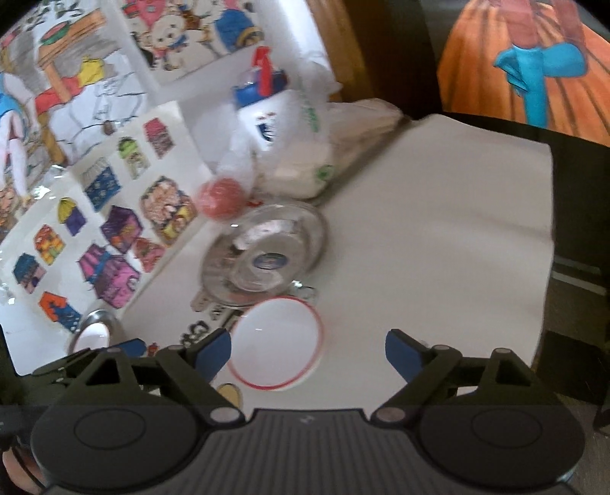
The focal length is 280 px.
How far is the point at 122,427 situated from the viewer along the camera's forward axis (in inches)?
1.67

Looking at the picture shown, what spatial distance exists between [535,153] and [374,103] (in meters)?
0.29

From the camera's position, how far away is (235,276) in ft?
1.11

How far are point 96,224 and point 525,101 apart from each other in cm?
93.1

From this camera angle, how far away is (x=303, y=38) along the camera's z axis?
1.568 feet

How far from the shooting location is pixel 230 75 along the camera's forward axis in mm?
413

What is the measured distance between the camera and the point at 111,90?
0.27 metres

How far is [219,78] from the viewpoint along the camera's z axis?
0.40 metres

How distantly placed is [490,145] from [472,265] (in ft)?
0.85

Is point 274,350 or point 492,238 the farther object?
point 492,238

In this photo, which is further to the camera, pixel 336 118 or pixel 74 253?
pixel 336 118

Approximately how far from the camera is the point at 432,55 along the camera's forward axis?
52.4 cm

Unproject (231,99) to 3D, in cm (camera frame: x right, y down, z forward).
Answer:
(-13.8, -29.9, 43.3)

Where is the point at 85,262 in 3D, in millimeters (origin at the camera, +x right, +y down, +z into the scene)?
(-324, -4, 319)

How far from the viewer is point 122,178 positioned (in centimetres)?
33.6

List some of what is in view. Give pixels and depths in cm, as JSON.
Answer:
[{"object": "bowl", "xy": [276, 343], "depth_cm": 23.9}]

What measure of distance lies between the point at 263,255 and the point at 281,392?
0.17 metres

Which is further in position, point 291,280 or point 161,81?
point 161,81
